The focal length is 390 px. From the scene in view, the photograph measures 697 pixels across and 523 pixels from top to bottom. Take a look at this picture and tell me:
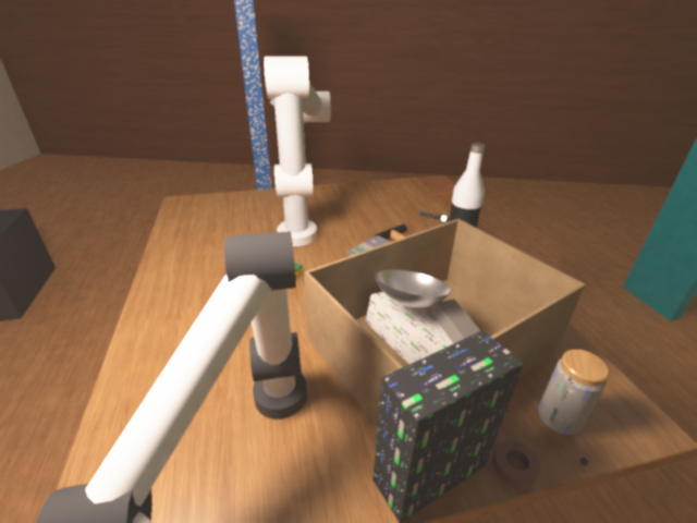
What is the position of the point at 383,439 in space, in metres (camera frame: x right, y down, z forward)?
(0.044, 0.223, 0.487)

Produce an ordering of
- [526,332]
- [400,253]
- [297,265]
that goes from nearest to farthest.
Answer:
[526,332]
[400,253]
[297,265]

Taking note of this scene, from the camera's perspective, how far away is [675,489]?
3.943 feet

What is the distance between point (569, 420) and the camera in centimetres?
60.6

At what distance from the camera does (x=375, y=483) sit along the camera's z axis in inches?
21.99

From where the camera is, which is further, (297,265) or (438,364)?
(297,265)

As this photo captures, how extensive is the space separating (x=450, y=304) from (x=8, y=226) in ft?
6.80

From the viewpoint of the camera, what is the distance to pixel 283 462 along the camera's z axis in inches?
23.03

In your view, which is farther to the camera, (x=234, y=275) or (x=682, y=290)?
(x=682, y=290)

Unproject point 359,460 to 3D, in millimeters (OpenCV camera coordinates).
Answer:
(17, 301, 590)

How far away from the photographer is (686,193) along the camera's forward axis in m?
1.71

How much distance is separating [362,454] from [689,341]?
6.223 ft

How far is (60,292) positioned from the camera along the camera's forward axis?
197.6 cm

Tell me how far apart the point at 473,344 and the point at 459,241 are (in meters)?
0.46

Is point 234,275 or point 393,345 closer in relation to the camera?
point 234,275

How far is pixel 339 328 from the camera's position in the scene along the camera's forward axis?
0.65 metres

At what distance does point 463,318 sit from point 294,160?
1.896 feet

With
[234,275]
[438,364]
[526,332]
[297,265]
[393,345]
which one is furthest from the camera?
[297,265]

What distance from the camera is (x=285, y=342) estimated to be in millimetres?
565

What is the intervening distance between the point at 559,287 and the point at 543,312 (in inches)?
4.77

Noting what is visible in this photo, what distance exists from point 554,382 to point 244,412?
0.50 meters

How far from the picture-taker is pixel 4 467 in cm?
122.9

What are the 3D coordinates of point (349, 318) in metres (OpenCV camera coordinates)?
(0.001, 0.089, 0.607)
